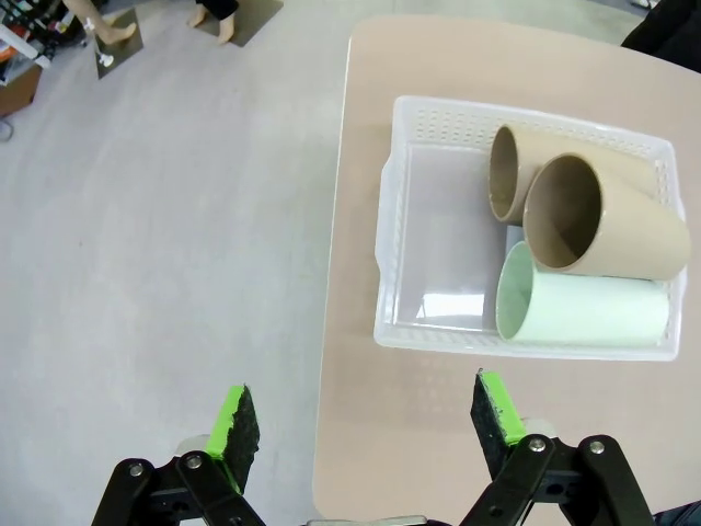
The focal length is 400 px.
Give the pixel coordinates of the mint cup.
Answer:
[587, 311]

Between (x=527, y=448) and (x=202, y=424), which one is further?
(x=202, y=424)

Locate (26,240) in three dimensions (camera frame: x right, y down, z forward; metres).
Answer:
(-1.308, -0.129, 1.281)

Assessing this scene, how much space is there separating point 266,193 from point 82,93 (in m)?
1.034

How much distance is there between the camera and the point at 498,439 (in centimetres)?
10.7

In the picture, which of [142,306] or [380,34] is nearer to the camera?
[380,34]

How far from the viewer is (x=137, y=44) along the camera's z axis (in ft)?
4.433

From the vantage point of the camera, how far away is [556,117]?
12.90 inches

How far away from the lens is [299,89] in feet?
4.198

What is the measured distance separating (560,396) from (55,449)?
165.6 cm

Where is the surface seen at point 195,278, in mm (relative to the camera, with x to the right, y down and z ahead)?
(-459, 23, 1190)

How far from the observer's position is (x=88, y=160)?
129.0 centimetres

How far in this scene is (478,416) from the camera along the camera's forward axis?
129 mm

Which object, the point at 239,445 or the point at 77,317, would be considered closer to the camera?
the point at 239,445

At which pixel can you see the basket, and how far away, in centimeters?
(433, 240), 38.6 centimeters

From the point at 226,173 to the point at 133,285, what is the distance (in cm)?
48.6

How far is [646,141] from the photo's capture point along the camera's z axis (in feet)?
1.068

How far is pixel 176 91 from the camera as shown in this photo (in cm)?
129.9

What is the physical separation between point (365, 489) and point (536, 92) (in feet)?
1.608
